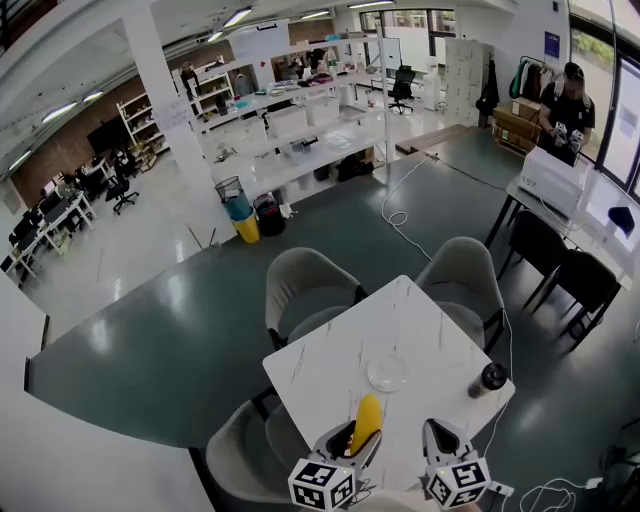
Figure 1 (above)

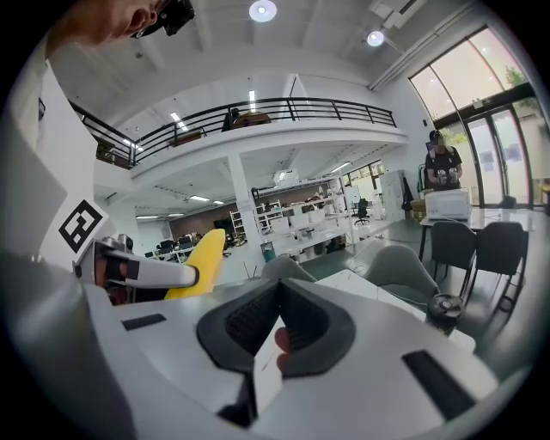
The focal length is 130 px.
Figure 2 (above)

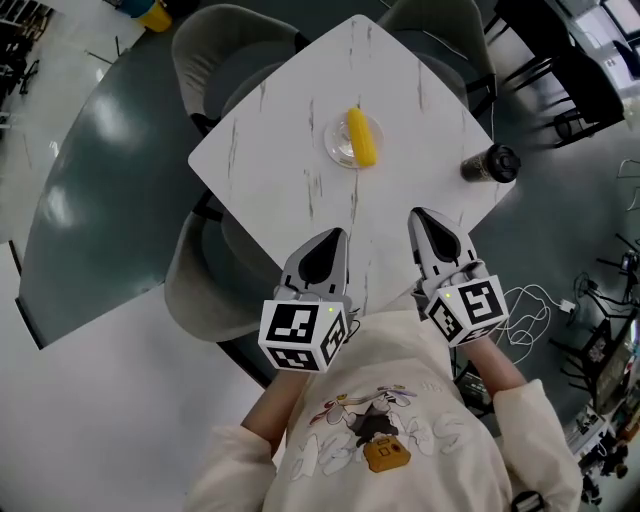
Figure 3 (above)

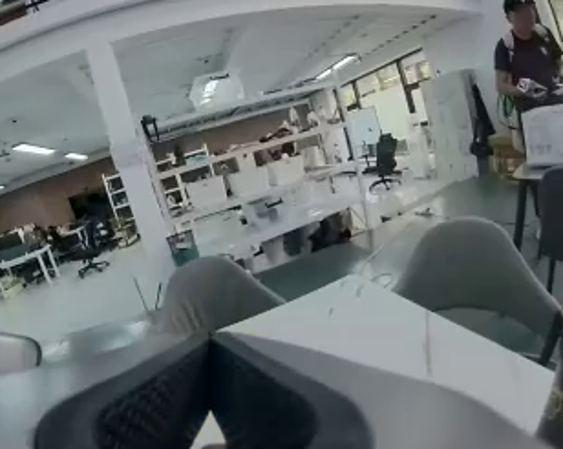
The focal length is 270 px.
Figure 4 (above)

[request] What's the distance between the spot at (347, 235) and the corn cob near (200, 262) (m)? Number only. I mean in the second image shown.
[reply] 3.34
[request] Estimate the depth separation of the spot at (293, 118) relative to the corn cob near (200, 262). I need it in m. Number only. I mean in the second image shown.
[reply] 2.28
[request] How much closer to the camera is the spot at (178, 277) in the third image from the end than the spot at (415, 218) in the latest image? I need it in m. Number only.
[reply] 2.89
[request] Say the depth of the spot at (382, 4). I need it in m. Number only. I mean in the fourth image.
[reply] 2.56
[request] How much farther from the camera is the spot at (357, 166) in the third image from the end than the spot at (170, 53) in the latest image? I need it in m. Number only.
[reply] 2.49
